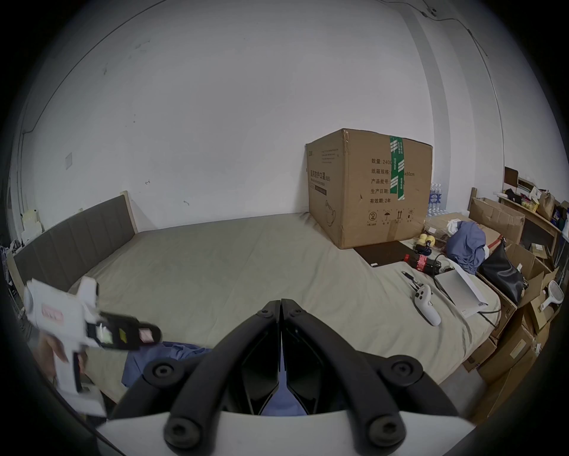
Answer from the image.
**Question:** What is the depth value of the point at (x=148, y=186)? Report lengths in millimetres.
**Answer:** I'd say 1026 mm.

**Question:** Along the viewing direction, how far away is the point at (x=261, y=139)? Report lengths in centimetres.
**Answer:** Close to 104.5 cm.

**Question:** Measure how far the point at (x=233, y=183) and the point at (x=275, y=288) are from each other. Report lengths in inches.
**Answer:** roughly 34.3 in

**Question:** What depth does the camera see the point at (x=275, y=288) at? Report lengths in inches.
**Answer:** I'd say 19.9 in.

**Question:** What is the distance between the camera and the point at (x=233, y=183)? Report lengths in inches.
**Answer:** The camera is 44.4 in from the point at (x=233, y=183).

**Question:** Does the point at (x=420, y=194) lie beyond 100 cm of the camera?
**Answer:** No.

